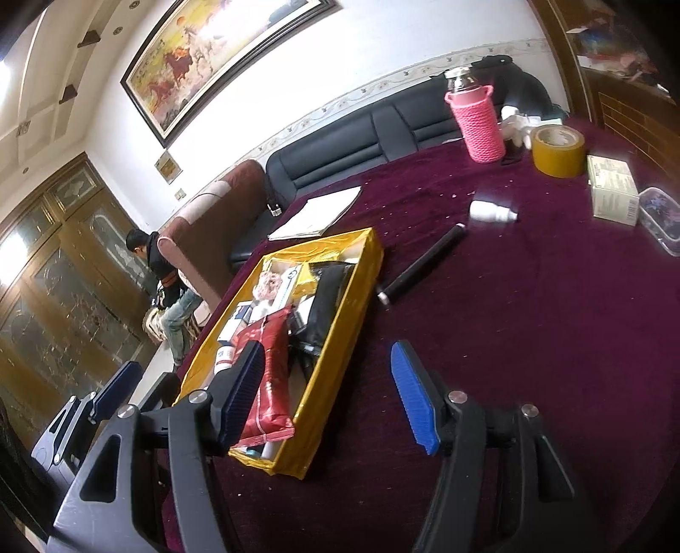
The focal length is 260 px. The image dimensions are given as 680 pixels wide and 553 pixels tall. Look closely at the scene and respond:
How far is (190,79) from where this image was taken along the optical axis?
1.337 m

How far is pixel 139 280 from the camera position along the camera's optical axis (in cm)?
257.3

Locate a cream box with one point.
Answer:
(614, 196)

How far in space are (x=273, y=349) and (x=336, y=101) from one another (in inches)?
63.99

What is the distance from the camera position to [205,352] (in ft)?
1.141

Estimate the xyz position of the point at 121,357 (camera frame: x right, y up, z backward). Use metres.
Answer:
(-2.339, -0.886, -2.189)

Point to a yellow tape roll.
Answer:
[557, 149]

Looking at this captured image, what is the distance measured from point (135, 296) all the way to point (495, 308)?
335.8cm

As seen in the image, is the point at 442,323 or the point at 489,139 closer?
the point at 442,323

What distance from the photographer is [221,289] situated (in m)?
1.401

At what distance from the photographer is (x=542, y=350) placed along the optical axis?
15.1cm

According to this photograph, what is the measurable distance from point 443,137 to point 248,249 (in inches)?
47.55

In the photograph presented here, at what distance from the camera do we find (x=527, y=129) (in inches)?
12.54

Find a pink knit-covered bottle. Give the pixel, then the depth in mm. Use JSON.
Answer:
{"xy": [478, 123], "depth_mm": 333}

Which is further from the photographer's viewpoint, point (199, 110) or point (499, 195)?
point (199, 110)

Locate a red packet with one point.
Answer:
[270, 374]

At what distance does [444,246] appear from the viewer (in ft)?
0.942

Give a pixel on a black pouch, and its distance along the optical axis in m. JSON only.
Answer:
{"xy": [327, 298], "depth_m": 0.282}

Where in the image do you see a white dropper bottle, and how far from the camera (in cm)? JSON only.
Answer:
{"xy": [491, 211], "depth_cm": 27.2}

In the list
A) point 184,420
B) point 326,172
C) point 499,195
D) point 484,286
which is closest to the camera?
point 184,420

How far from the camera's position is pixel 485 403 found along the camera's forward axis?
6.08 inches

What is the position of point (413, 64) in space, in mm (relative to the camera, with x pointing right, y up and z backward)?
(493, 1240, -1059)

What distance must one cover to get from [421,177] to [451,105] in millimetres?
161
